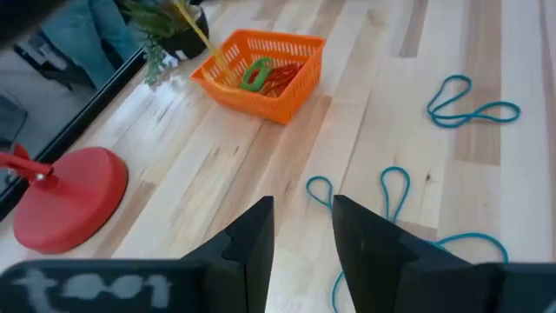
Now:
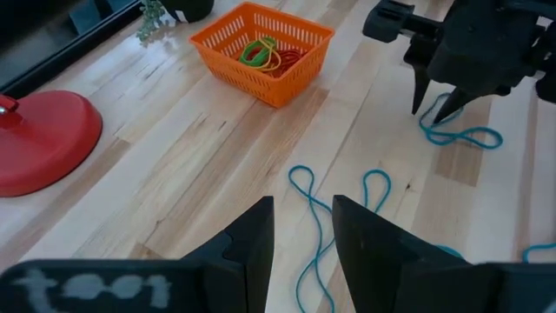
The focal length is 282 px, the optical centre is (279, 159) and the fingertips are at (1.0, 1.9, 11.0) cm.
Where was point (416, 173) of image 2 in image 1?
[434, 162]
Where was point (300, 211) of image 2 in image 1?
[323, 221]
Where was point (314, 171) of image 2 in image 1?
[331, 180]
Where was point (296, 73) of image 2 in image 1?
[296, 87]
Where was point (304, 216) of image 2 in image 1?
[328, 225]
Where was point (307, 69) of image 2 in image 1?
[307, 81]
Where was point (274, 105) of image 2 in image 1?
[281, 122]
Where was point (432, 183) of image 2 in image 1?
[452, 170]
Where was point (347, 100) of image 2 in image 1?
[351, 103]
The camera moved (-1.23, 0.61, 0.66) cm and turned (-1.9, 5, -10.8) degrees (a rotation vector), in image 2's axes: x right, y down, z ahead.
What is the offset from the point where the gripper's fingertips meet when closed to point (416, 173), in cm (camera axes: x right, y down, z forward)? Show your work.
Match in image 1: (434, 162)
Lens distortion: small
Without the rotation = (434, 162) rotated by (1.9, -5, 10.8) degrees = (401, 178)
Disparity in x = 401 - 416 = -15 px
Pixels from centre = 401 - 279 = 122 px
Depth = (focal length * move right - pixels from centre * move ahead) / disparity = (282 * (-1.23) - 122 * 0.66) / (-15) = (-346.86 - 80.52) / (-15) = -427.38 / (-15) = 28.5 cm
Right of the camera = (x - centre x) * depth / focal length = (416 - 279) * 28.5 / 282 = 13.8 cm
Down from the camera = (y - centre y) * depth / focal length = (173 - 159) * 28.5 / 282 = 1.4 cm
Offset = (right, down, depth) - fingertips = (13.8, 1.4, 28.5) - (1.0, 1.9, 11.0) = (12.8, -0.5, 17.5) cm
Would closing now pinch that exact spot? no
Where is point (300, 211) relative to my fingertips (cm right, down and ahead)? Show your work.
Match in image 1: (323, 221)
Lens distortion: small
Without the rotation = (323, 221) rotated by (1.9, -5, 10.8) degrees = (287, 216)
Disparity in x = 287 - 300 = -13 px
Pixels from centre = 287 - 279 = 8 px
Depth = (focal length * move right - pixels from centre * move ahead) / disparity = (282 * (-1.23) - 8 * 0.66) / (-13) = (-346.86 - 5.28) / (-13) = -352.14 / (-13) = 27.1 cm
Right of the camera = (x - centre x) * depth / focal length = (300 - 279) * 27.1 / 282 = 2.0 cm
Down from the camera = (y - centre y) * depth / focal length = (211 - 159) * 27.1 / 282 = 5.0 cm
Offset = (right, down, depth) - fingertips = (2.0, 5.0, 27.1) - (1.0, 1.9, 11.0) = (1.0, 3.1, 16.1) cm
Would closing now pinch that exact spot? no
